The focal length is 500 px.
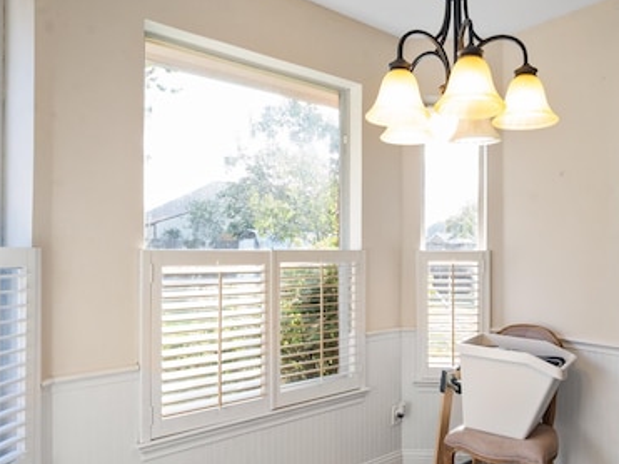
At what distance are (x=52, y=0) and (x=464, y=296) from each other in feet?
7.79

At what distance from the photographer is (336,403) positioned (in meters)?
2.70

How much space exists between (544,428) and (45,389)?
2.14m

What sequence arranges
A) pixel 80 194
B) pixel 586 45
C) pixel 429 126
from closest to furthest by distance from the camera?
pixel 429 126
pixel 80 194
pixel 586 45

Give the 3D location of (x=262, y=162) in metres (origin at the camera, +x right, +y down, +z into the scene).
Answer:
(-0.22, -0.35, 2.66)

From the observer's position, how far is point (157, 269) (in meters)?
2.21

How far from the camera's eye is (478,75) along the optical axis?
130 cm

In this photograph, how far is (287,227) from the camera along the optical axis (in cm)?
271

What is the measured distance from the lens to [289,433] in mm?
2543

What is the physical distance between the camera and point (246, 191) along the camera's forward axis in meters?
2.59

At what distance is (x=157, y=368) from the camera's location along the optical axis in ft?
7.17

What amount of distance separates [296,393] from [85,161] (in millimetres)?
1422

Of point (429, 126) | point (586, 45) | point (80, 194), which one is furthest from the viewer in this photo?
point (586, 45)

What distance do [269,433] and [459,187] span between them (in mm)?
1777

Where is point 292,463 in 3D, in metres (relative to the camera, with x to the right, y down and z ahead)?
(-0.08, 1.20, 2.55)

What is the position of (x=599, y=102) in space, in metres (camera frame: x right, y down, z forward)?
(1.53, -0.69, 2.45)

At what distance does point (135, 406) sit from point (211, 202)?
950 mm

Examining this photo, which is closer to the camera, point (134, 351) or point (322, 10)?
point (134, 351)

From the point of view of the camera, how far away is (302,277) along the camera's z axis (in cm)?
261

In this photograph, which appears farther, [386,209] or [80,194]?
[386,209]

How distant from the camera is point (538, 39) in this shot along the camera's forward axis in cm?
277

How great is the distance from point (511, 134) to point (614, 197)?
2.49 feet
